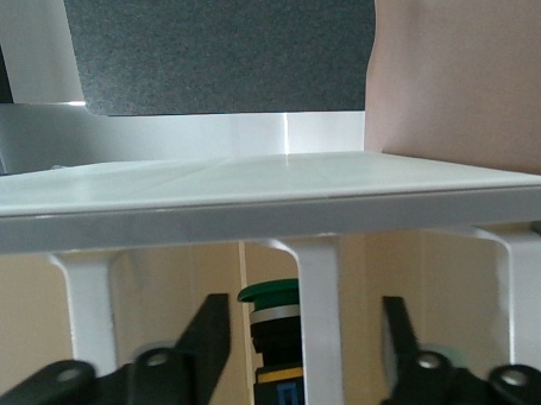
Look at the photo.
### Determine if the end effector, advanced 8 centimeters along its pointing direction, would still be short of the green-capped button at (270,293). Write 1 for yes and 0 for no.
0

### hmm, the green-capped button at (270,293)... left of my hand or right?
left

